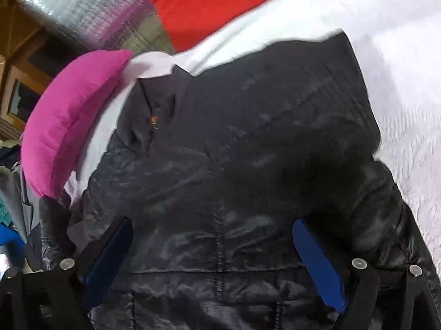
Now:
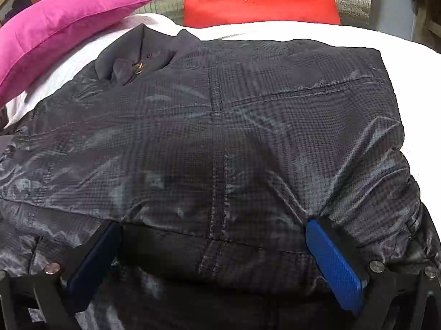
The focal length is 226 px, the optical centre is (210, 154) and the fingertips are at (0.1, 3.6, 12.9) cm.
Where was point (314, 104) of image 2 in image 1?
[285, 132]
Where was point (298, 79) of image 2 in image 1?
[268, 109]
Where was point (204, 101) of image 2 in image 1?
[204, 158]
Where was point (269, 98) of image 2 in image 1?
[248, 138]
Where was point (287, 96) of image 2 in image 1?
[261, 132]
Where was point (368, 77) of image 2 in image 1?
[328, 82]
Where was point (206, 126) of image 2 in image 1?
[209, 180]
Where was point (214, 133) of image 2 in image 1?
[216, 184]
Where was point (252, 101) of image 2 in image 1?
[236, 146]
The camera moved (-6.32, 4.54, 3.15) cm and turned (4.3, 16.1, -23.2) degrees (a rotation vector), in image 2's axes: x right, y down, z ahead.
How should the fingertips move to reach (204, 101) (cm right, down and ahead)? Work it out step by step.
In image 1: (204, 158)
Lens distortion: small
With the camera's turn undone = (204, 158) rotated by (-4.3, -16.1, 23.2) degrees = (135, 159)
Disparity in x = 135 - 204 = -69 px
Pixels from centre = 135 - 210 = -75 px
Depth = (focal length × move right - pixels from centre × move ahead) / disparity = (226 × (-6.32) - (-75) × 3.15) / (-69) = (-1428.32 - (-236.25)) / (-69) = -1192.07 / (-69) = 17.3 cm
Right of the camera = (x - centre x) × depth / focal length = (204 - 210) × 17.3 / 226 = -0.5 cm
Down from the camera = (y - centre y) × depth / focal length = (101 - 154) × 17.3 / 226 = -4.1 cm
Offset = (right, down, depth) - fingertips = (-0.5, -4.1, 17.3) - (0.1, 3.6, 12.9) = (-0.6, -7.7, 4.4) cm
Is that point where the fingertips would close? no
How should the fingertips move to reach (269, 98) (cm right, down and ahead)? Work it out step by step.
In image 1: (248, 138)
Lens distortion: small
With the camera's turn undone = (248, 138) rotated by (-4.3, -16.1, 23.2) degrees = (186, 158)
Disparity in x = 186 - 269 = -83 px
Pixels from centre = 186 - 210 = -24 px
Depth = (focal length × move right - pixels from centre × move ahead) / disparity = (226 × (-6.32) - (-24) × 3.15) / (-83) = (-1428.32 - (-75.6)) / (-83) = -1352.72 / (-83) = 16.3 cm
Right of the camera ≈ 4.4 cm
Down from the camera ≈ -4.3 cm
Offset = (right, down, depth) - fingertips = (4.4, -4.3, 16.3) - (0.1, 3.6, 12.9) = (4.3, -7.9, 3.4) cm
Is that point where the fingertips would close? no
